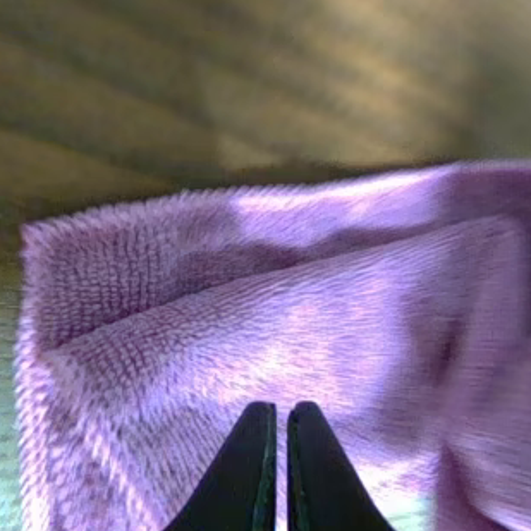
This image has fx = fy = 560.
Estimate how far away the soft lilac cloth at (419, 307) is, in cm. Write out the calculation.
Real size ≈ 10.0 cm
Endpoints: (419, 170), (419, 495)
Size in the image = 495 − 170 = 325 px
Distance from the camera = focal length × real size ÷ size in the image = 560 × 10.0 ÷ 325 = 17.2 cm
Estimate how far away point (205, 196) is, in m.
0.130
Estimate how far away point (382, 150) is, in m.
0.159
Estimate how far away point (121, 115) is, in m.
0.118
